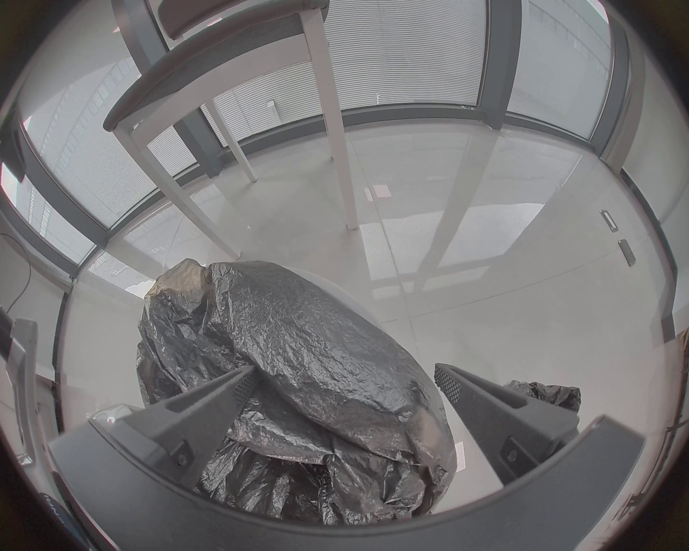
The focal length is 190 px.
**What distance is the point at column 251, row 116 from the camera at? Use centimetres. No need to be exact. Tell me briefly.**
Looks like 67 centimetres.

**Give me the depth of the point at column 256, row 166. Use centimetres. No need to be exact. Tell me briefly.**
About 70 centimetres.

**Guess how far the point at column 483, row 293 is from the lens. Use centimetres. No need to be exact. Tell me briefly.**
Maybe 33 centimetres.

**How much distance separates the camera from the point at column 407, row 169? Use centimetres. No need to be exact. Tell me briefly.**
53 centimetres from the camera.

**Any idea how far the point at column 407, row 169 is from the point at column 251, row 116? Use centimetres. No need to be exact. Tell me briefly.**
80 centimetres or so.

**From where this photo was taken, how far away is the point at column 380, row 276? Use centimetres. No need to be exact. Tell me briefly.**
38 centimetres or so.

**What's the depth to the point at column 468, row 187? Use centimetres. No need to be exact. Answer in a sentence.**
It's 46 centimetres away.

